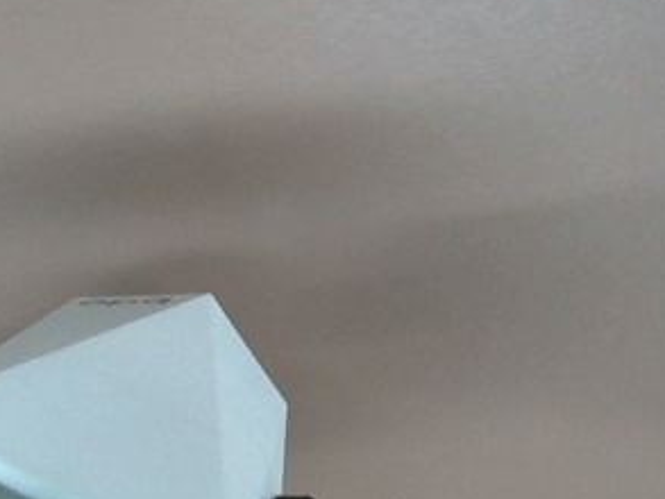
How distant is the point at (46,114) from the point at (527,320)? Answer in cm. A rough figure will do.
approx. 17cm
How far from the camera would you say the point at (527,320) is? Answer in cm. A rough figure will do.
approx. 29cm
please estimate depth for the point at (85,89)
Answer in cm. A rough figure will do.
approx. 27cm
